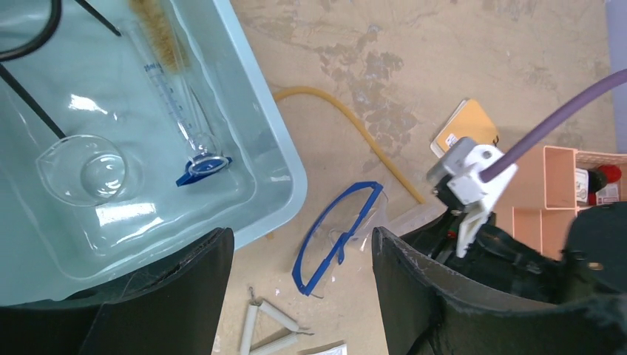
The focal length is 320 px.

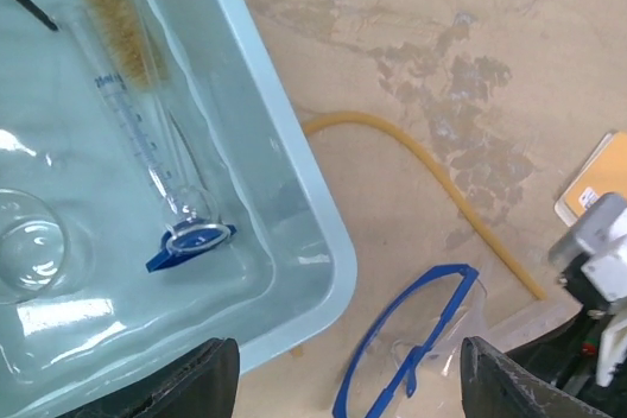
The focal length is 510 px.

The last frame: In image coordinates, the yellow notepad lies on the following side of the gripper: right.
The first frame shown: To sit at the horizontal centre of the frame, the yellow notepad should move left.
